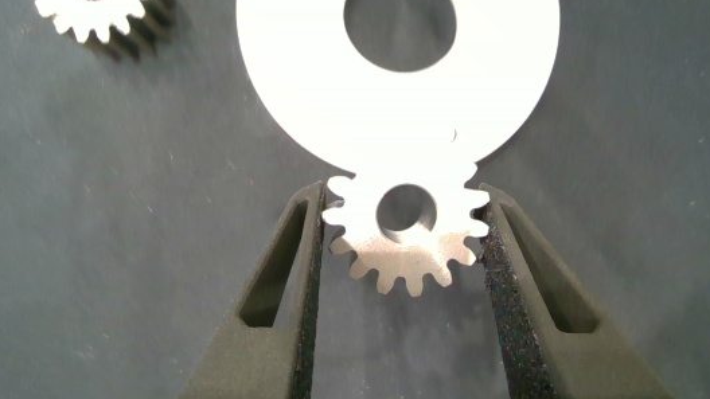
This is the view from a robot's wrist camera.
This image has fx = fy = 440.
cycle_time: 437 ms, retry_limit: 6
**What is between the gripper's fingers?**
A small gear.

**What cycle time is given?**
The cycle time given is 437 ms.

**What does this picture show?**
It shows a gripper with a small gear between its fingers, next to a large white round part on a dark grey surface.

**Of the two, pixel column 586, row 355 and pixel column 389, row 0, which one is farther back?**
pixel column 389, row 0

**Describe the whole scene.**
Two dark gripper fingers reach in from the bottom, on either side of a small toothed gear with a round hole in its middle. Just beyond it is a large, bright white round part with a central hole, and another small gear is partly visible in the top left corner. Everything is set against a dark grey surface.

**What depth does the camera see pixel column 191, row 171 at? No need to be exact.**
approx. 7 inches

**I'd like the distance from the camera to the gear at column 404, row 246. No need to be exact.**
approx. 4 inches

**For my depth test, please say which of pixel column 560, row 304 and pixel column 102, row 327 is the farther object.**
pixel column 102, row 327

